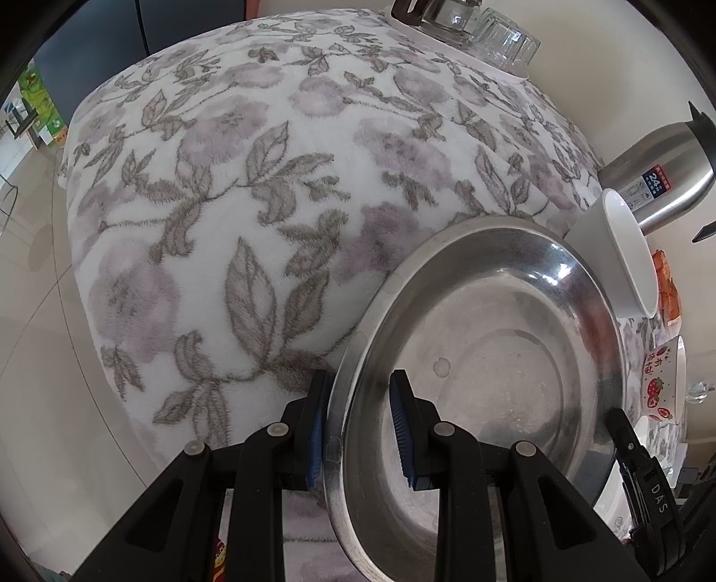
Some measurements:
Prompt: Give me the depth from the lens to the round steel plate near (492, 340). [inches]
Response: The depth is 5.8 in.

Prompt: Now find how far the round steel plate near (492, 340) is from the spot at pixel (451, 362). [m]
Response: Straight line: 0.032 m.

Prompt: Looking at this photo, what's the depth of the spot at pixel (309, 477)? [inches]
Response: Estimated at 2.5 in.

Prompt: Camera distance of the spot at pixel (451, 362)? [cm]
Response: Looks like 13.8 cm.

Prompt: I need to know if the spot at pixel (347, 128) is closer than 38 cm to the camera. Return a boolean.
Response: true

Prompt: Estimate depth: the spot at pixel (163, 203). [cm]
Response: The depth is 12.7 cm.

